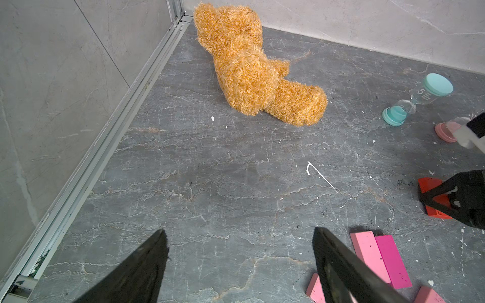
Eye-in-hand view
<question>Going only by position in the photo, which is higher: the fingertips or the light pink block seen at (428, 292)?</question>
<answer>The fingertips.</answer>
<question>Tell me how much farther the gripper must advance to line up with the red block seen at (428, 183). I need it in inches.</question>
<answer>6.6 in.</answer>
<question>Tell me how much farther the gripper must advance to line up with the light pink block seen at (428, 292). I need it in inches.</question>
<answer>2.3 in.</answer>
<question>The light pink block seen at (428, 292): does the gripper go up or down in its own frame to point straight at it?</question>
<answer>Down.</answer>
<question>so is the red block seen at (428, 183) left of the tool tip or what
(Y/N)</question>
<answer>N.</answer>
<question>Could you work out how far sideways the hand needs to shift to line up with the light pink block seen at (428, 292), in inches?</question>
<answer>Right by 10.0 in.</answer>
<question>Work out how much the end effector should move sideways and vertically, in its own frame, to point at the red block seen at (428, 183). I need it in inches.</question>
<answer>Right by 12.6 in, then down by 3.8 in.</answer>
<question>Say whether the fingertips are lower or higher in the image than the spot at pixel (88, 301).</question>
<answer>Higher.</answer>
